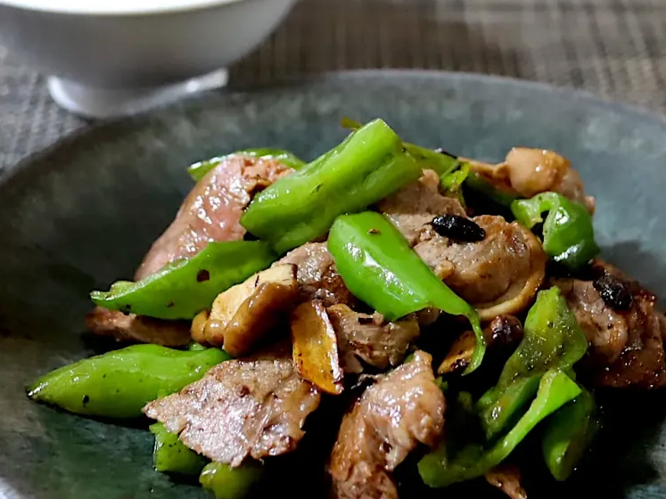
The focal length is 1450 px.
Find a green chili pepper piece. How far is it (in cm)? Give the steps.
Pixel: (123, 380)
Edge pixels: (28, 396), (228, 357)
Size in pixels = √((228 − 28)² + (396 − 357)²) = 204 px
True size ≈ 5.3 cm
Depth = focal length × true size ÷ size in pixels = 1450 × 5.3 ÷ 204 = 37.7 cm
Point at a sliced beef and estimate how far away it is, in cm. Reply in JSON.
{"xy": [385, 440], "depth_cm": 34.3}
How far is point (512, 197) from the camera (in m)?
0.409
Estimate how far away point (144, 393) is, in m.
0.374
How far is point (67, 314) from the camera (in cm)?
41.2
